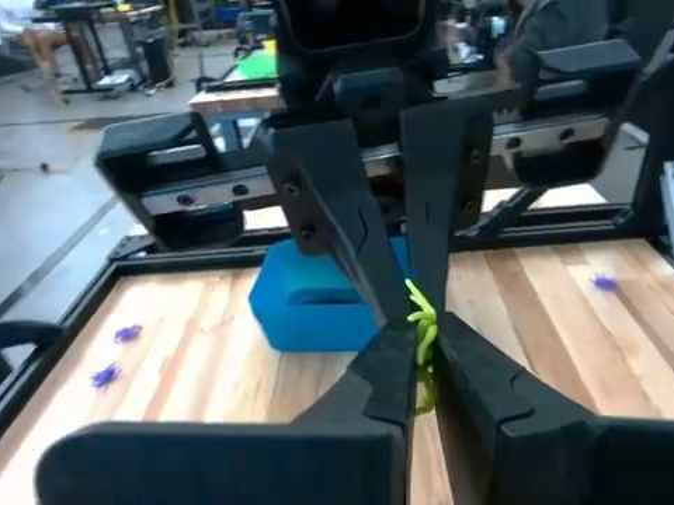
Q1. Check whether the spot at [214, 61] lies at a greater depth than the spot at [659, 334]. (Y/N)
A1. Y

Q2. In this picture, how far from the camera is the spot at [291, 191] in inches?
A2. about 6.0 inches

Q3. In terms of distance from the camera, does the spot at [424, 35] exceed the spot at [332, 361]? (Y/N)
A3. N

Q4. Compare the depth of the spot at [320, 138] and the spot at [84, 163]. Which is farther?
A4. the spot at [84, 163]

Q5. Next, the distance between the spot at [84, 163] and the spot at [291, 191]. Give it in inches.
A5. about 160.3 inches

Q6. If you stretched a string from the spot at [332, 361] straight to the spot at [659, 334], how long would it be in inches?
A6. about 13.5 inches

